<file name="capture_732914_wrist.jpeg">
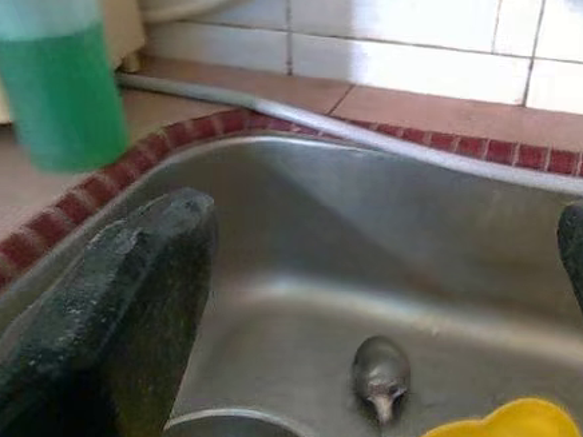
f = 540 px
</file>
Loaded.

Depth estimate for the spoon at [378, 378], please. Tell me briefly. Looks like 0.367 m.
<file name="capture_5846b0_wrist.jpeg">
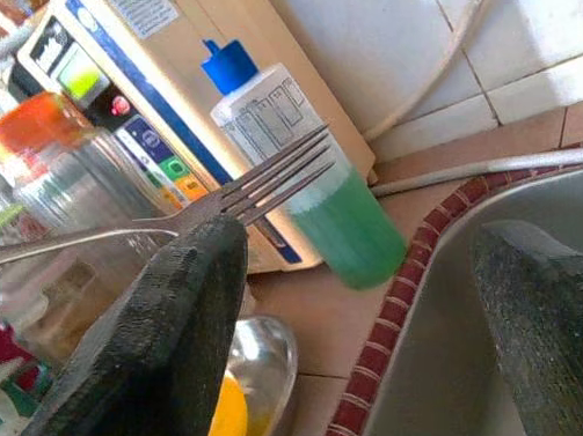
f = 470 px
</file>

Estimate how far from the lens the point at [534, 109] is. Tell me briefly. I'd estimate 0.383 m.
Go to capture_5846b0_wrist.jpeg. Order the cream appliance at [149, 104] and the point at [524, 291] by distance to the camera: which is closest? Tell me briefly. Pretty sure it's the point at [524, 291].
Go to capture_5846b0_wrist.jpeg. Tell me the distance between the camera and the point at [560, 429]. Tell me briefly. I'd estimate 0.067 m.
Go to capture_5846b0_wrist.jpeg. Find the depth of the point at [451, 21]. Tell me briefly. About 0.369 m from the camera.
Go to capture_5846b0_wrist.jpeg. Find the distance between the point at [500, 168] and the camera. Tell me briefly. Roughly 0.351 m from the viewpoint.
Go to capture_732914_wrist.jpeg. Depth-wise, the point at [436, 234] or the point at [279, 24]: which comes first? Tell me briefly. That's the point at [436, 234].
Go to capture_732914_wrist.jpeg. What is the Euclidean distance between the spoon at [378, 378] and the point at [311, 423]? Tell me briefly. It's about 0.053 m.
